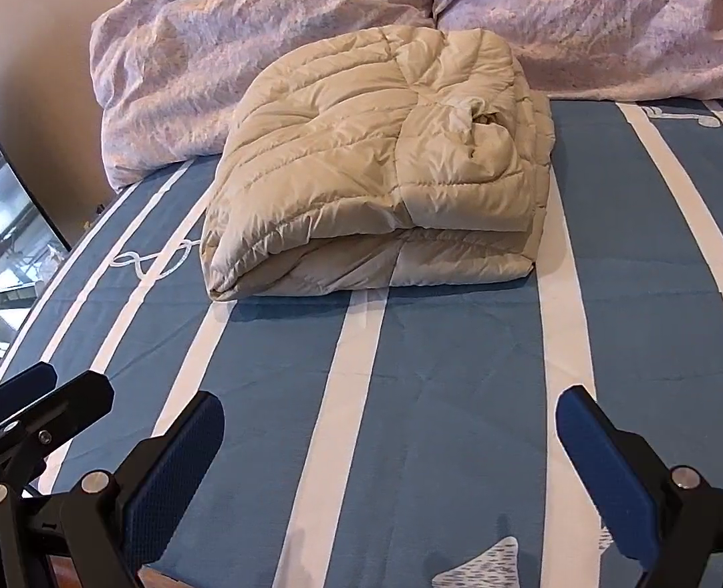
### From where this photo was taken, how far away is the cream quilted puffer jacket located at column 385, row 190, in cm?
24.6

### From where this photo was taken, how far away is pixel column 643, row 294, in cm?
22.1

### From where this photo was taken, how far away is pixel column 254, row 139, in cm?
34.8

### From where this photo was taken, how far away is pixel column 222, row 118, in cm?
55.9

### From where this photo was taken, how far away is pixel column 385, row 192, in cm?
24.6

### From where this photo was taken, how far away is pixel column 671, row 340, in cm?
19.4

